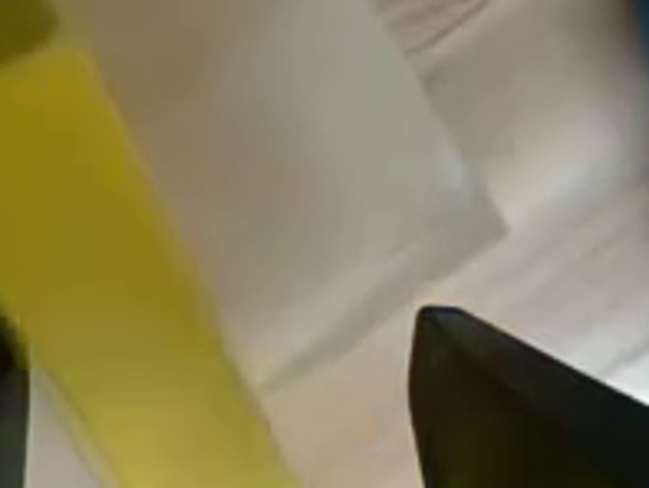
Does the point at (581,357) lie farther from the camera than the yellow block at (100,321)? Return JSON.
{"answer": true}
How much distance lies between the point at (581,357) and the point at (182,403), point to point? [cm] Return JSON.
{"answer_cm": 7}
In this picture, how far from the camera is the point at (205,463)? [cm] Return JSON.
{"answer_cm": 11}
